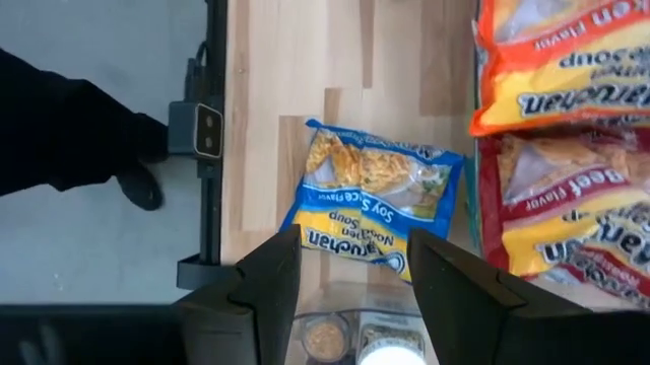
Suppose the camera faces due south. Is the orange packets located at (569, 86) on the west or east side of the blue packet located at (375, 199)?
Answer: West
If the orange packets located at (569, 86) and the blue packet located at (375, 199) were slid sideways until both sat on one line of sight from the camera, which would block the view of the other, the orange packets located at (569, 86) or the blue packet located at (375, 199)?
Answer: The orange packets
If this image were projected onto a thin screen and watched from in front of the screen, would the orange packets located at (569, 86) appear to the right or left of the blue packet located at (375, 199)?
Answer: Right
